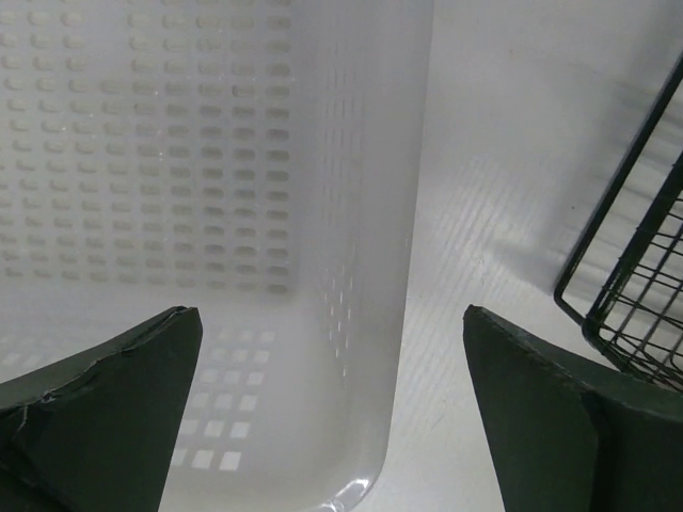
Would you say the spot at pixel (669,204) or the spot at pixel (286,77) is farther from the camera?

The spot at pixel (286,77)

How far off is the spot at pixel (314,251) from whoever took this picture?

Approx. 239 mm

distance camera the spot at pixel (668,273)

Approx. 237 mm

